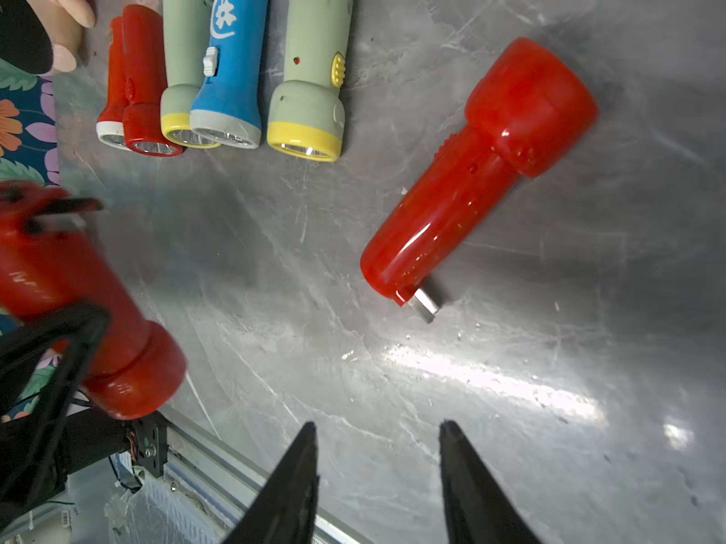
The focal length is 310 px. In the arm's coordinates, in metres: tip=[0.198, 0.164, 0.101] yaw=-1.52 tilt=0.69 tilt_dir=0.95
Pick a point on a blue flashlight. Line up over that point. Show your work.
Blue flashlight: at (225, 114)
Going straight down, the gripper lands at: (463, 352)
Offset right in the image ≈ -0.158 m
Offset up in the image ≈ 0.142 m
Image right, in the arm's axes = (cos(yaw), sin(yaw)) = (cos(-1.52), sin(-1.52)) = (0.051, -0.999)
Image up, in the arm's axes = (-sin(yaw), cos(yaw)) = (0.999, 0.051)
Move = offset right × image right + offset up × image up = -0.158 × (0.051, -0.999) + 0.142 × (0.999, 0.051) = (0.134, 0.165) m
Goal = tip + move = (0.198, 0.164) + (0.134, 0.165) = (0.332, 0.329) m
Distance to move = √(0.134² + 0.165²) = 0.213 m
Already lined up (within 0.02 m)? 0.213 ≥ 0.02, so no
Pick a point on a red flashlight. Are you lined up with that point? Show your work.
Red flashlight: at (26, 273)
Going straight down, the gripper lands at: (463, 352)
Offset right in the image ≈ -0.135 m
Offset up in the image ≈ 0.045 m
Image right, in the arm's axes = (cos(yaw), sin(yaw)) = (cos(-1.52), sin(-1.52)) = (0.051, -0.999)
Image up, in the arm's axes = (-sin(yaw), cos(yaw)) = (0.999, 0.051)
Move = offset right × image right + offset up × image up = -0.135 × (0.051, -0.999) + 0.045 × (0.999, 0.051) = (0.038, 0.137) m
Goal = tip + move = (0.198, 0.164) + (0.038, 0.137) = (0.236, 0.301) m
Distance to move = √(0.038² + 0.137²) = 0.142 m
Lined up (within 0.02 m)? 0.142 ≥ 0.02, so no
